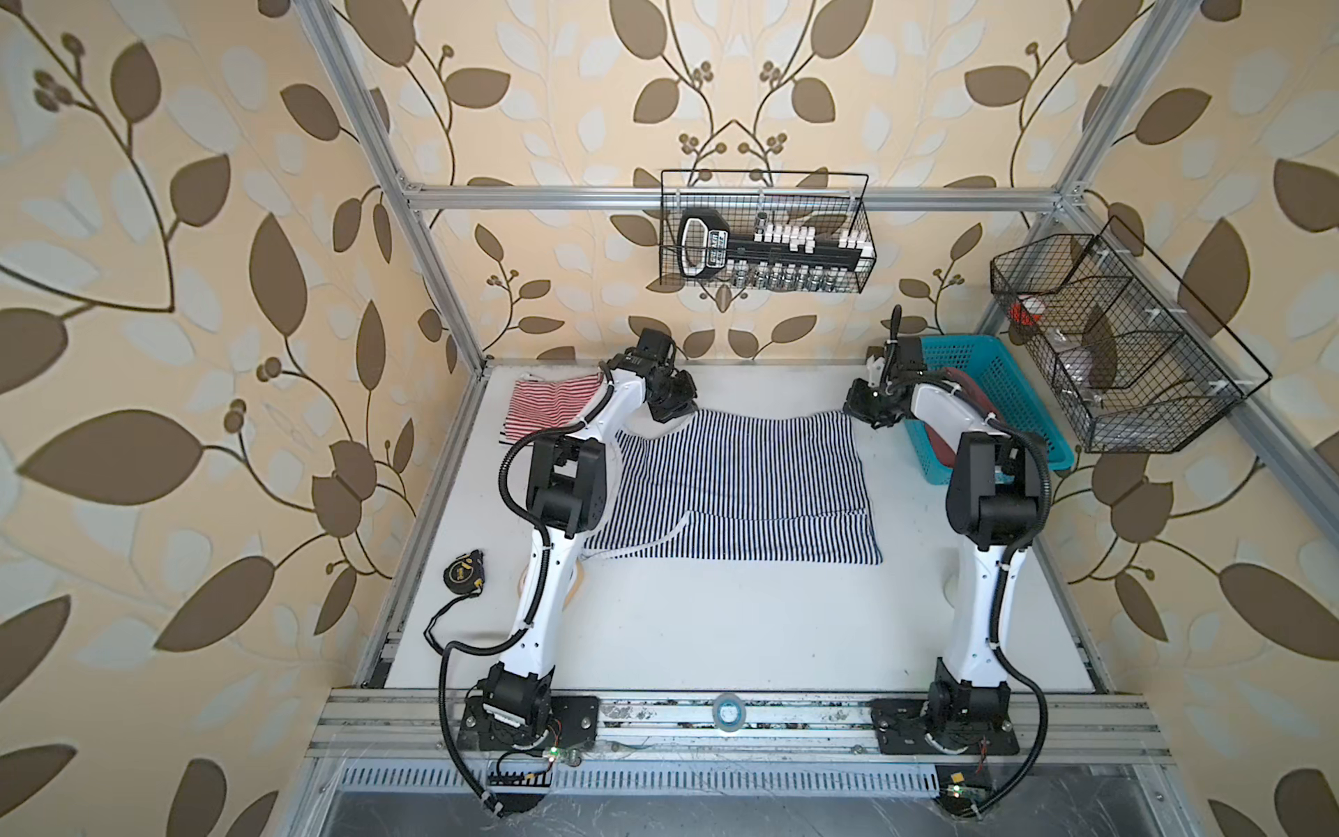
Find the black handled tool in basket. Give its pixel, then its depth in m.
(707, 248), 0.853 m
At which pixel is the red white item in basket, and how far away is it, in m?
(1034, 306), 0.885 m
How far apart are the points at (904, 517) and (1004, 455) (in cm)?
36.5
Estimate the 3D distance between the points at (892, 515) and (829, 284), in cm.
45.0
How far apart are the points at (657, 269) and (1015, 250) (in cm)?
59.3
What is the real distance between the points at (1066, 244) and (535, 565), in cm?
106.0
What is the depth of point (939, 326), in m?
1.19
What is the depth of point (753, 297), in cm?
112.9
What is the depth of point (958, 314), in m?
1.16
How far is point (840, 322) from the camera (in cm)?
117.9
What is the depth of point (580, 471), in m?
0.66
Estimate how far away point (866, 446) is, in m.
1.08
